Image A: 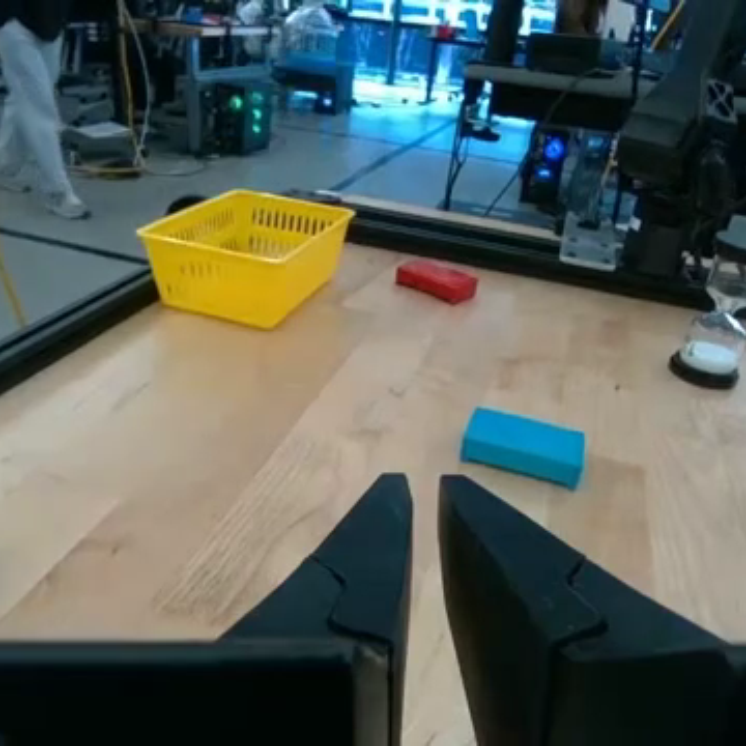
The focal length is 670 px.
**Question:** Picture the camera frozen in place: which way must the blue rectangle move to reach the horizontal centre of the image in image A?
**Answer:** left

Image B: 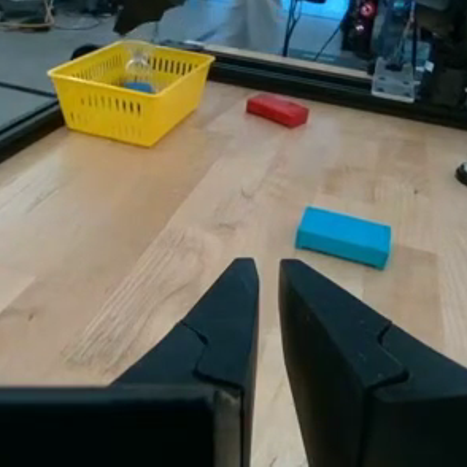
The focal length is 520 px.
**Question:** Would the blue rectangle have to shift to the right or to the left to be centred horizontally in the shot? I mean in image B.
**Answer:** left

